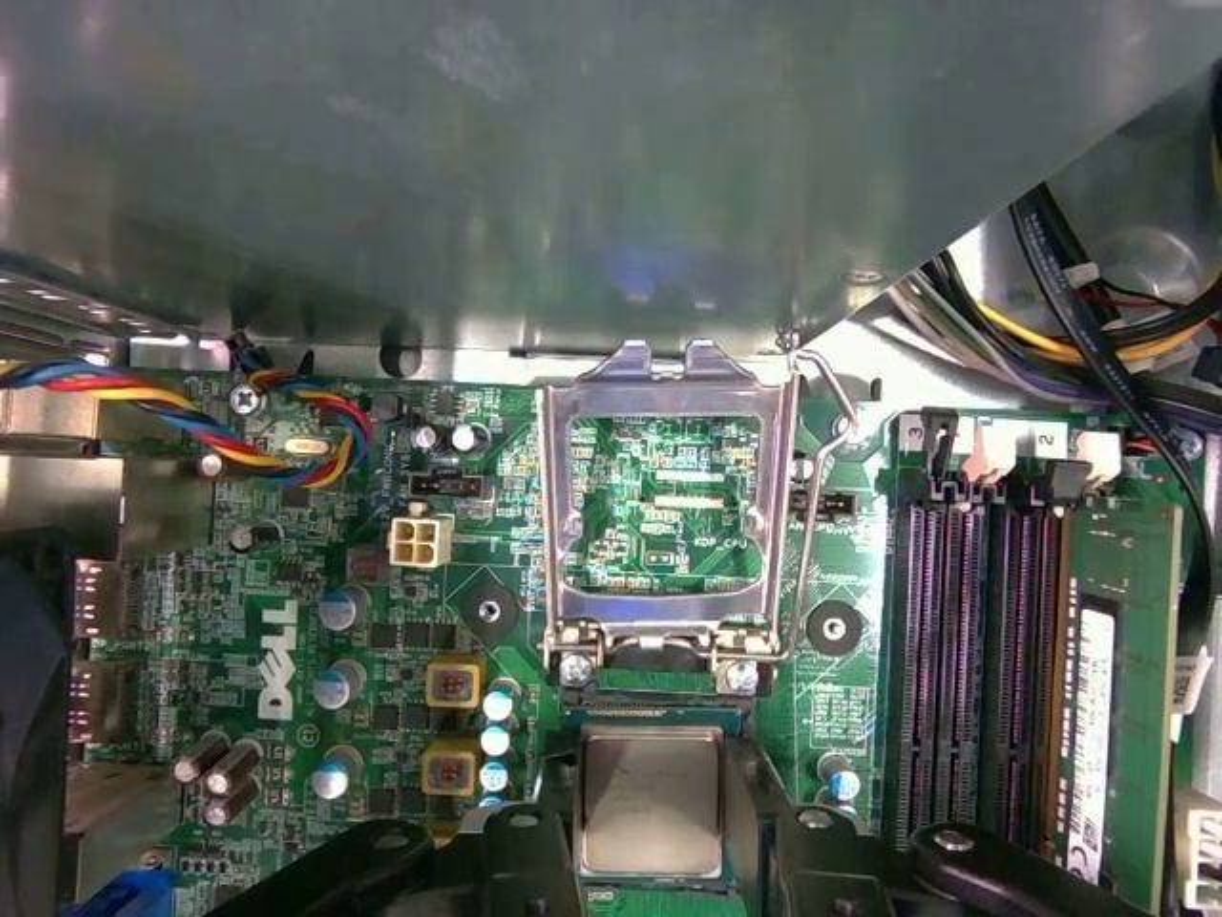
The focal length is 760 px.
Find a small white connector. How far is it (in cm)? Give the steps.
Pixel: (1096, 447)
Endpoints: (1097, 430), (1097, 488)
Apparent size = 488 - 430 = 58 px
Real size: about 1.1 cm
Distance = focal length * real size / apparent size = 760 * 1.1 / 58 = 14.4 cm
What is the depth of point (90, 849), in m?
0.13
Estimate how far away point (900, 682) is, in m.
0.16
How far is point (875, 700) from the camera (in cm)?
16.2
